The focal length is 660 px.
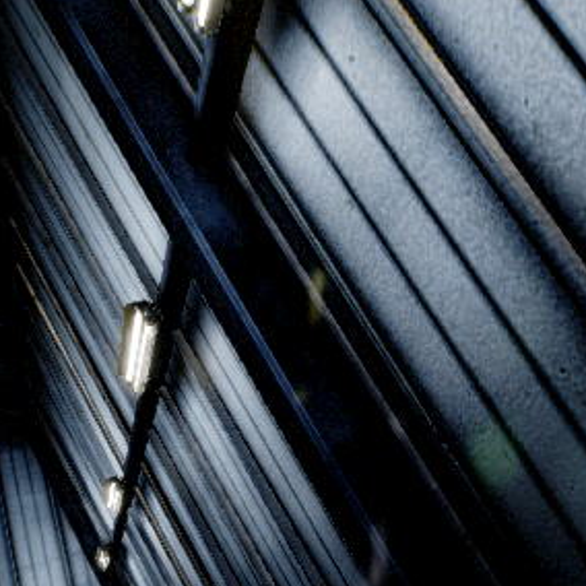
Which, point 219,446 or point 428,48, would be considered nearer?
point 428,48

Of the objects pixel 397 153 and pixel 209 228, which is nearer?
pixel 397 153

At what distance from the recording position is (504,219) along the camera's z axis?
2.95m

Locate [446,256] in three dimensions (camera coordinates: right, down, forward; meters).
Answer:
(0.77, -0.17, 3.32)

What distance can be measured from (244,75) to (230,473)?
4.34 m

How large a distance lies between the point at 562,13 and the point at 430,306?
1.50 meters

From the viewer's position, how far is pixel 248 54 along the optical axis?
14.0 ft

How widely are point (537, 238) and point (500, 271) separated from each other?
373 millimetres

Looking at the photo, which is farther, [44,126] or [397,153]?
[44,126]

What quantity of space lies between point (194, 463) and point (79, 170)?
360cm

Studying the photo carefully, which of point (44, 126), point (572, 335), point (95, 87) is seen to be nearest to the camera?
point (572, 335)

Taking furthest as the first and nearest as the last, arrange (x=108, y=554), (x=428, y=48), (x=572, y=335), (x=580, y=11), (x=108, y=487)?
(x=108, y=554)
(x=108, y=487)
(x=428, y=48)
(x=572, y=335)
(x=580, y=11)

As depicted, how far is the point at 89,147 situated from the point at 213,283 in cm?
377

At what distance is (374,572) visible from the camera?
3.67 metres

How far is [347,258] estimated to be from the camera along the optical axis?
13.3ft

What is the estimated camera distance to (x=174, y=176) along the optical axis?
4.77m

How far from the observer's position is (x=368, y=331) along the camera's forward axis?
409 cm

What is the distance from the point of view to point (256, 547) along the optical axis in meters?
7.24

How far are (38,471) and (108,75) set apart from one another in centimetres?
1689

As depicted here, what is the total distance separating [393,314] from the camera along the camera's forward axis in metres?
3.83

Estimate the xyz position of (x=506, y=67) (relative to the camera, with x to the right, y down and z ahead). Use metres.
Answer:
(0.85, -0.87, 2.75)

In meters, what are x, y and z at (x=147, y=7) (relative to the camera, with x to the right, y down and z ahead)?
(-1.02, -1.99, 5.27)

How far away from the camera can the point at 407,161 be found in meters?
3.38
